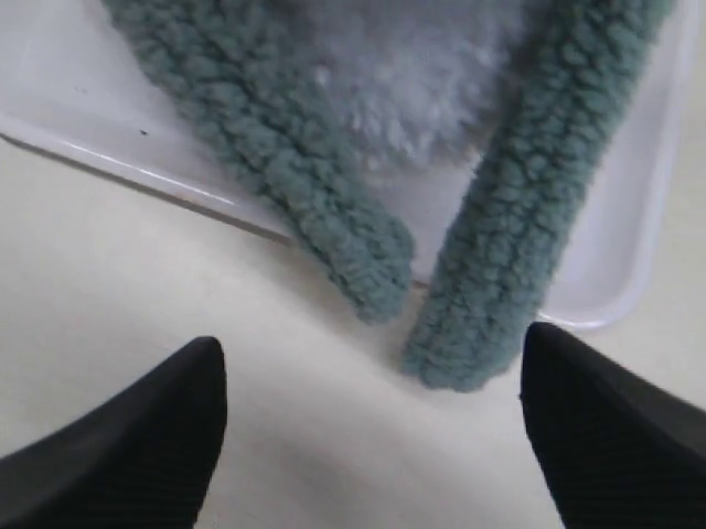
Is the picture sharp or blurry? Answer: The picture is somewhat soft and blurry, without much fine detail.
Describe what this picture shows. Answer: Two black gripper fingers point toward a fuzzy grey-green item with two long strips and pale grey fluff between them, lying partly over the edge of a white tray on a pale surface.
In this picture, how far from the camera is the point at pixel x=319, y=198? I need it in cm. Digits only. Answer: 12.2
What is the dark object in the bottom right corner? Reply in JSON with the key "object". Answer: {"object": "black gripper finger"}
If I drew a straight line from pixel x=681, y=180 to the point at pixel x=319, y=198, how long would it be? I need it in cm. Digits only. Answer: 18.3
